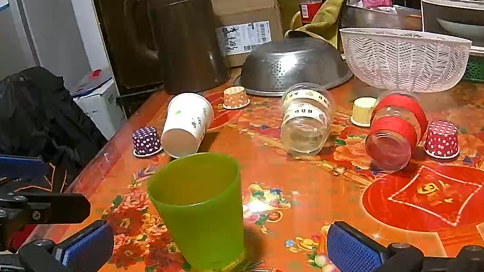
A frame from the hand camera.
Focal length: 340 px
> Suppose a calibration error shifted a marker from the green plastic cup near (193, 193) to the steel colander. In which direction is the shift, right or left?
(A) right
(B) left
(A) right
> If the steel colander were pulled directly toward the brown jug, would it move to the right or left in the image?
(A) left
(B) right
(A) left
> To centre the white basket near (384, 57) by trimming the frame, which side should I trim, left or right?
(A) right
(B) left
(B) left
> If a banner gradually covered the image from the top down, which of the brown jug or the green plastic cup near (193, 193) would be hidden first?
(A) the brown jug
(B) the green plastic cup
(A) the brown jug
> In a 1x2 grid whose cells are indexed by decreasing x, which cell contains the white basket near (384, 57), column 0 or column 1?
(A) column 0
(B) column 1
(A) column 0
